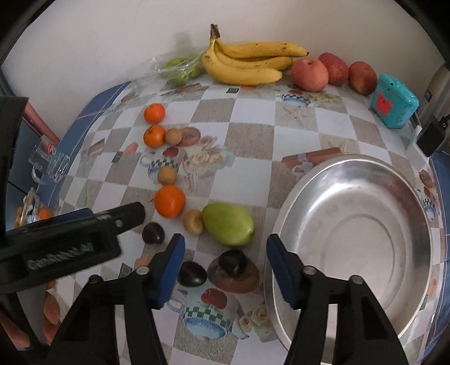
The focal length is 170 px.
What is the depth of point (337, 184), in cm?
16.6
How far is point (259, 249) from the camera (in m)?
0.17
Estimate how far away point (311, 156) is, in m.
0.20
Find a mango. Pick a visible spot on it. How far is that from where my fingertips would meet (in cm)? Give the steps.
Where the fingertips would meet: pixel (225, 240), depth ≈ 12.9 cm
Mango: pixel (228, 222), depth ≈ 14.8 cm
Forward = object depth − fingertip depth = 14.8 − 12.9 = 1.9 cm
Right of the fingertips ≈ 0.3 cm
Down from the fingertips ≈ -1.1 cm
Total distance = √(forward² + right² + down²) = √(1.9² + 0.3² + (-1.1)²) = 2.2 cm
